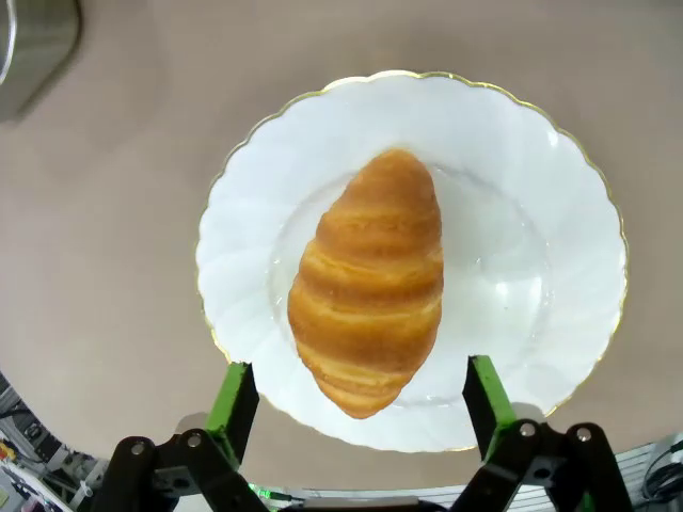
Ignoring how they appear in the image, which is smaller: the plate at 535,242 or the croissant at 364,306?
The croissant.

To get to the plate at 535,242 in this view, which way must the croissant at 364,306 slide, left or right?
Right.

